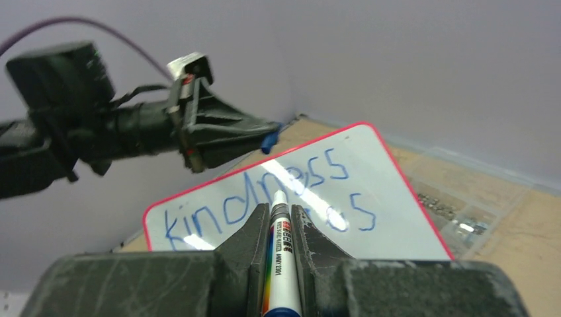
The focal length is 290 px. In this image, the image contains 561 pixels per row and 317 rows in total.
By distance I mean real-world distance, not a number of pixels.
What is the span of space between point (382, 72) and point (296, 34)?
280 mm

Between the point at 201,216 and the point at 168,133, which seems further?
the point at 201,216

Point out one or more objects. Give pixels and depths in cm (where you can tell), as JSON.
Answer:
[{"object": "board", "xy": [397, 230], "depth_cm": 43.3}, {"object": "white marker", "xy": [281, 264]}]

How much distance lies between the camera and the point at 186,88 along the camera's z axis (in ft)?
1.02

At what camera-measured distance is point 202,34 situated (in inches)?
28.50

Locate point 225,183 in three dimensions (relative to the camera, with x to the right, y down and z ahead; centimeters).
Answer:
(-9.9, 3.5, 47.5)

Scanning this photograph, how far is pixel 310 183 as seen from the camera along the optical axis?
468 millimetres

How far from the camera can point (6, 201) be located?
574mm

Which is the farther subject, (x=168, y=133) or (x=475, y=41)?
(x=475, y=41)

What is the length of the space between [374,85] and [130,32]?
57.1 centimetres

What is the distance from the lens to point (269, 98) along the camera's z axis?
3.038 feet

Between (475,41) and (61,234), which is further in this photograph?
(61,234)

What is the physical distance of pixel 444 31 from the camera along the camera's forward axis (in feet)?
1.70

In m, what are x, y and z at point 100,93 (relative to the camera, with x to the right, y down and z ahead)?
(-0.183, -0.068, 0.281)

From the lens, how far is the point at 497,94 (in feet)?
1.68

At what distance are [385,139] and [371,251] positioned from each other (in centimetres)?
41.2

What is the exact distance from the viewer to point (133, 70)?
2.134 feet

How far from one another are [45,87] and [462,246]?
1.895ft
